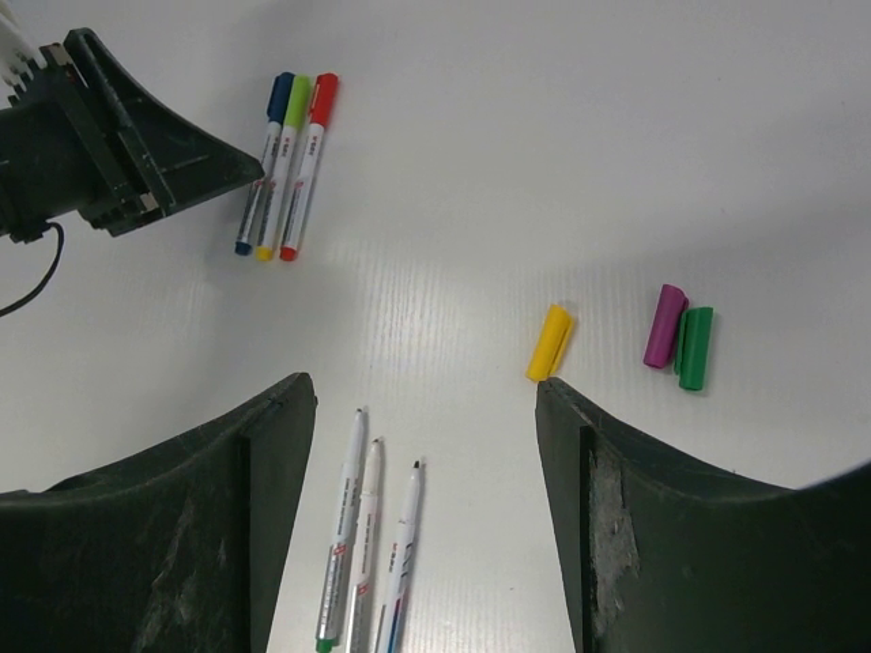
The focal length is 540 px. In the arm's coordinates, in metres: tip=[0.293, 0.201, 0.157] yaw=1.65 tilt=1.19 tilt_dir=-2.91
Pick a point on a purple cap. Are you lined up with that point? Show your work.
Purple cap: at (672, 299)
Going straight down, the gripper lands at: (538, 426)
Offset right in the picture ≈ 0.072 m
Offset up in the picture ≈ 0.059 m
Picture right, in the arm's axes = (cos(yaw), sin(yaw)) = (cos(1.65), sin(1.65)) = (-0.079, 0.997)
Picture up, in the arm's axes = (-sin(yaw), cos(yaw)) = (-0.997, -0.079)
Move = offset right · picture right + offset up · picture up = 0.072 · (-0.079, 0.997) + 0.059 · (-0.997, -0.079) = (-0.065, 0.067) m
New position = tip + move = (0.293, 0.201) + (-0.065, 0.067) = (0.228, 0.268) m
Length of the move = √((-0.065)² + 0.067²) = 0.093 m
Lined up (within 0.02 m)? 0.093 ≥ 0.02, so no
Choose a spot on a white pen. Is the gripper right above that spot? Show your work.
White pen: at (403, 547)
Going straight down, the gripper lands at: (538, 426)
Offset right in the picture ≈ -0.073 m
Offset up in the picture ≈ -0.062 m
Picture right, in the arm's axes = (cos(yaw), sin(yaw)) = (cos(1.65), sin(1.65)) = (-0.079, 0.997)
Picture up, in the arm's axes = (-sin(yaw), cos(yaw)) = (-0.997, -0.079)
Move = offset right · picture right + offset up · picture up = -0.073 · (-0.079, 0.997) + (-0.062) · (-0.997, -0.079) = (0.068, -0.068) m
New position = tip + move = (0.293, 0.201) + (0.068, -0.068) = (0.361, 0.133) m
Length of the move = √(0.068² + (-0.068)²) = 0.096 m
Lined up (within 0.02 m)? 0.096 ≥ 0.02, so no
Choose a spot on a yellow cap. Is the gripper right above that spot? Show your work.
Yellow cap: at (558, 327)
Going straight down, the gripper lands at: (538, 426)
Offset right in the picture ≈ 0.014 m
Offset up in the picture ≈ 0.050 m
Picture right, in the arm's axes = (cos(yaw), sin(yaw)) = (cos(1.65), sin(1.65)) = (-0.079, 0.997)
Picture up, in the arm's axes = (-sin(yaw), cos(yaw)) = (-0.997, -0.079)
Move = offset right · picture right + offset up · picture up = 0.014 · (-0.079, 0.997) + 0.050 · (-0.997, -0.079) = (-0.051, 0.010) m
New position = tip + move = (0.293, 0.201) + (-0.051, 0.010) = (0.242, 0.211) m
Length of the move = √((-0.051)² + 0.010²) = 0.052 m
Lined up (within 0.02 m)? 0.052 ≥ 0.02, so no
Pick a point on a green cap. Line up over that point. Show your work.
Green cap: at (297, 102)
Going straight down, the gripper lands at: (538, 426)
Offset right in the picture ≈ -0.160 m
Offset up in the picture ≈ 0.231 m
Picture right, in the arm's axes = (cos(yaw), sin(yaw)) = (cos(1.65), sin(1.65)) = (-0.079, 0.997)
Picture up, in the arm's axes = (-sin(yaw), cos(yaw)) = (-0.997, -0.079)
Move = offset right · picture right + offset up · picture up = -0.160 · (-0.079, 0.997) + 0.231 · (-0.997, -0.079) = (-0.218, -0.178) m
New position = tip + move = (0.293, 0.201) + (-0.218, -0.178) = (0.075, 0.023) m
Length of the move = √((-0.218)² + (-0.178)²) = 0.281 m
Lined up before the move (within 0.02 m)? 0.281 ≥ 0.02, so no
